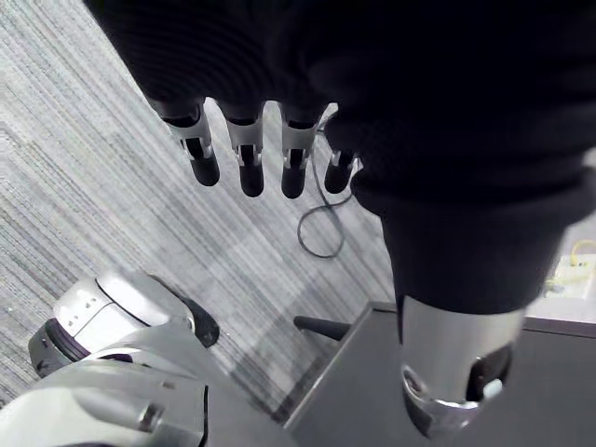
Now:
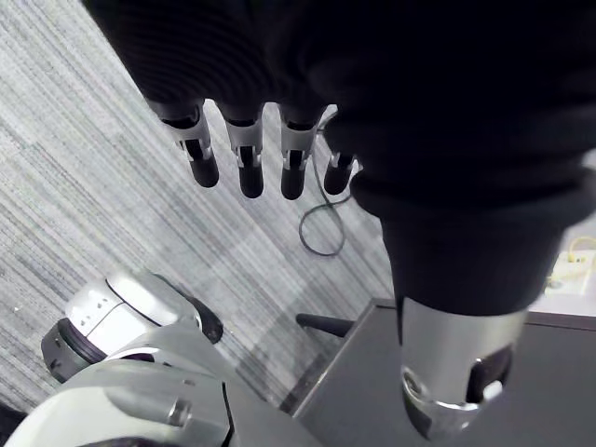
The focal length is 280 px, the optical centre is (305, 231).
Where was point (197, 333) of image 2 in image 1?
[187, 335]
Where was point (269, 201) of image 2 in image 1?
[267, 202]
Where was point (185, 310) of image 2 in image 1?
[177, 311]
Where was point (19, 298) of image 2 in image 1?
[13, 298]
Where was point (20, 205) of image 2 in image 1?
[14, 204]
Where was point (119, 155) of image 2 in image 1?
[116, 155]
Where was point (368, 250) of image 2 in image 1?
[367, 252]
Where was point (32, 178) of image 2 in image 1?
[27, 177]
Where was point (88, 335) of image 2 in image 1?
[75, 336]
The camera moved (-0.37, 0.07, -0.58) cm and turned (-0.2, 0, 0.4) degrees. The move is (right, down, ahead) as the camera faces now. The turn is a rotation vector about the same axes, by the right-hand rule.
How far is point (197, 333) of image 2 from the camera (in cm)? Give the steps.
In image 1: (187, 335)
Lens distortion: small
Without the rotation = (187, 335) rotated by (0.2, 0, -0.4) degrees = (188, 335)
Parallax in x = 188 - 197 = -9 px, too small to triangulate
Estimated depth ≈ 23.3 cm
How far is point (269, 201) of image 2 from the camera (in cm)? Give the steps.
In image 1: (267, 202)
Lens distortion: small
Without the rotation = (267, 202) rotated by (0.2, 0, -0.4) degrees = (267, 201)
Parallax in x = 267 - 269 = -2 px, too small to triangulate
Estimated depth ≈ 64.5 cm
